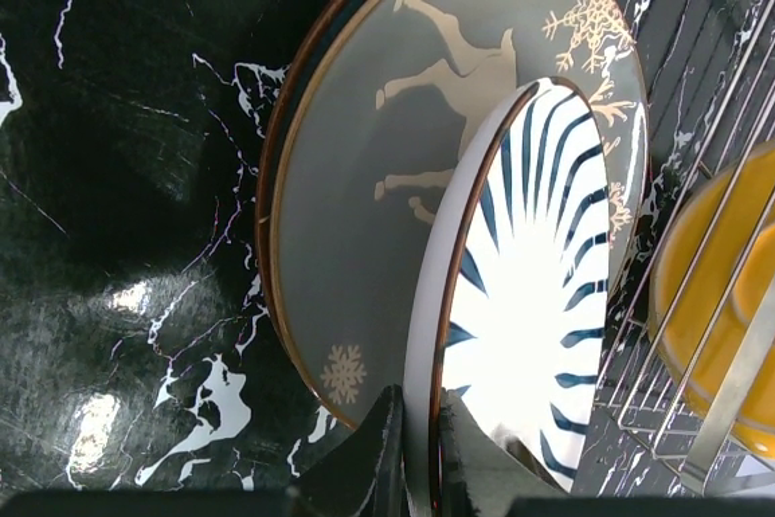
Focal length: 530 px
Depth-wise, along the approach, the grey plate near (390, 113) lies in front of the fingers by 9cm.
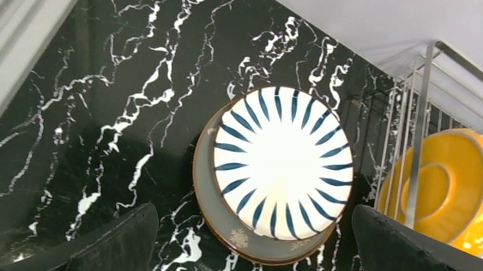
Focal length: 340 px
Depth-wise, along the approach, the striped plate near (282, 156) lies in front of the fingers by 22cm.
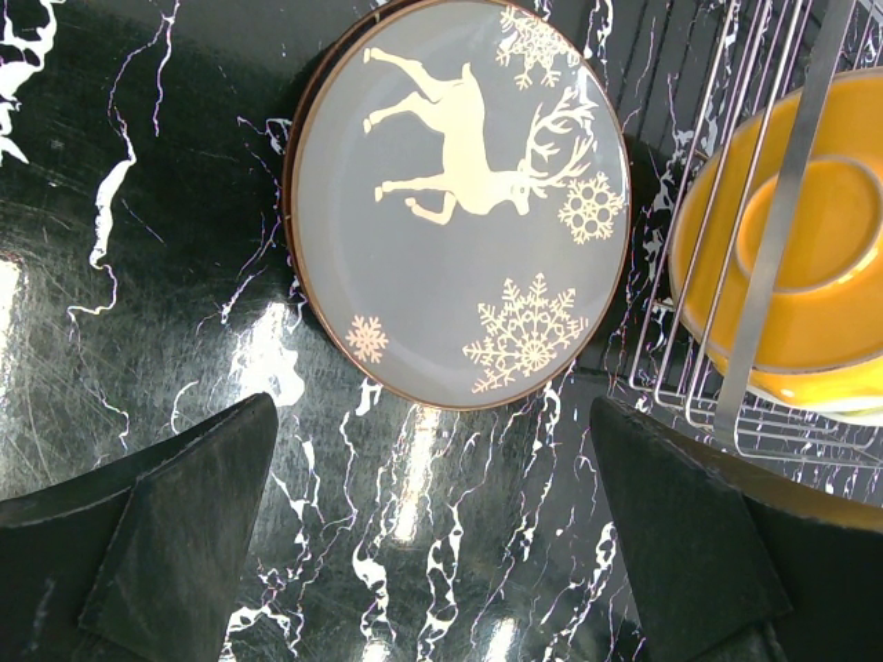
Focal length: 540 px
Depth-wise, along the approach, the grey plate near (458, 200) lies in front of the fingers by 16cm.
